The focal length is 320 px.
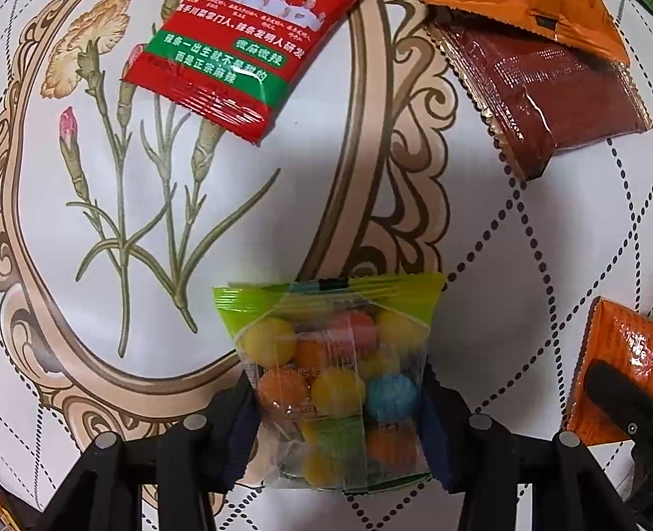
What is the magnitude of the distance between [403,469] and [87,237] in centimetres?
14.2

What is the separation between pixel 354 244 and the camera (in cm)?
10.7

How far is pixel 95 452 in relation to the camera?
0.176 feet

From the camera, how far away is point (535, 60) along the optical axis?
0.291 ft

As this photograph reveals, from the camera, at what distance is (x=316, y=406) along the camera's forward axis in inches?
3.52

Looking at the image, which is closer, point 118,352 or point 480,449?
point 480,449

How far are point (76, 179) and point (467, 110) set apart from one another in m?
0.149

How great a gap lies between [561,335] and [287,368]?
12.4 centimetres

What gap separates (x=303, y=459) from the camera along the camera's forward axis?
0.090 m

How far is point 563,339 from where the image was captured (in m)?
0.116

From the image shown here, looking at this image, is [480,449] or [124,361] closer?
[480,449]

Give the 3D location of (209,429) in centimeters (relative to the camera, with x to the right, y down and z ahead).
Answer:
(-3.1, 4.2, 7.1)

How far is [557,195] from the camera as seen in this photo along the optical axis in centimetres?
10.6

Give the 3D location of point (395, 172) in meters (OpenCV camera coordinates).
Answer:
(0.023, -0.032, 0.103)

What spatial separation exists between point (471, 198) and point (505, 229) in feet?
0.065

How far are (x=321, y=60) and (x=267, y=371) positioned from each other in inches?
4.16

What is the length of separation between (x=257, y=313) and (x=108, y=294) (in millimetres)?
61

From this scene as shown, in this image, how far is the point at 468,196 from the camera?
4.17 inches

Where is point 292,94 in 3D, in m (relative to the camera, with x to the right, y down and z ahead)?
(-0.012, -0.058, 0.096)

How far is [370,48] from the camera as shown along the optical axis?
0.095 metres

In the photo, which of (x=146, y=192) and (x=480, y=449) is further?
(x=146, y=192)
